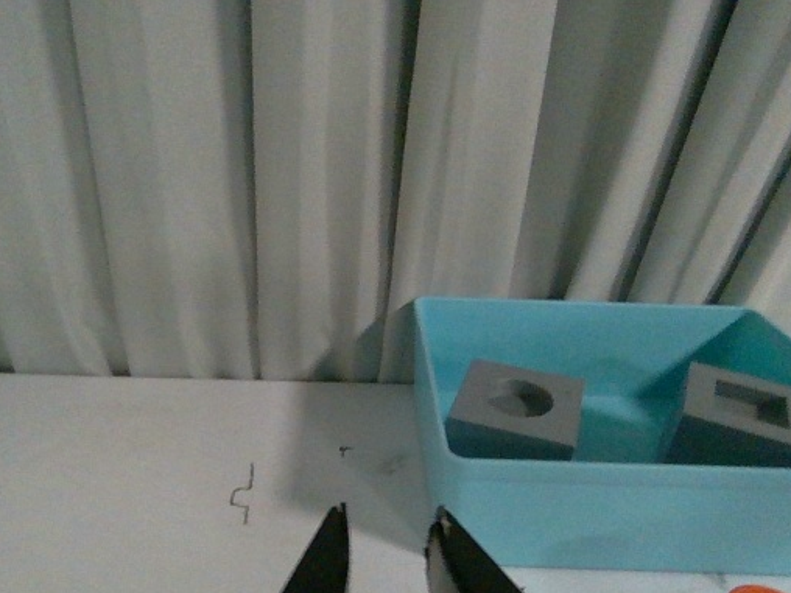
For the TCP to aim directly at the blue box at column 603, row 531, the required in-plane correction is 18 cm to the right and 22 cm down.
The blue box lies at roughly 41 cm from the camera.
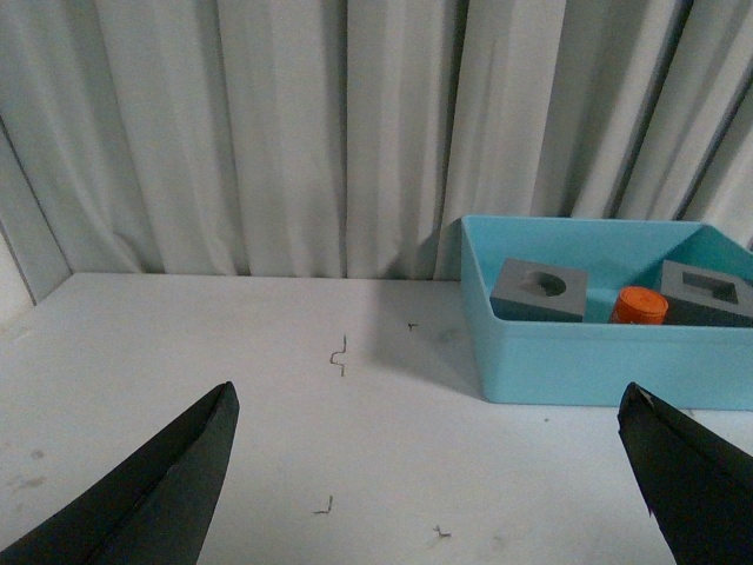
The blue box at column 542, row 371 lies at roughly 43 cm from the camera.
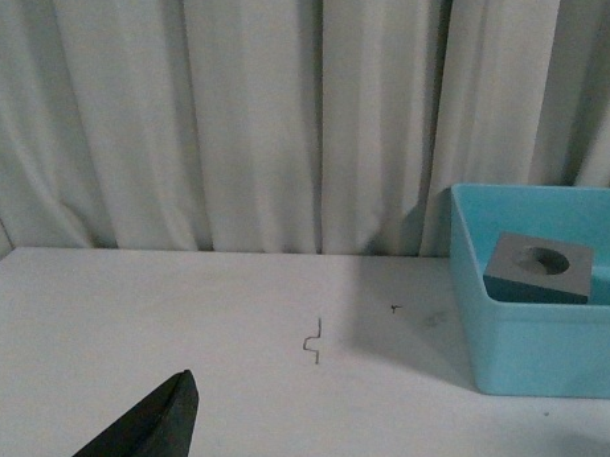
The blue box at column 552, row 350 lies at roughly 42 cm from the camera.
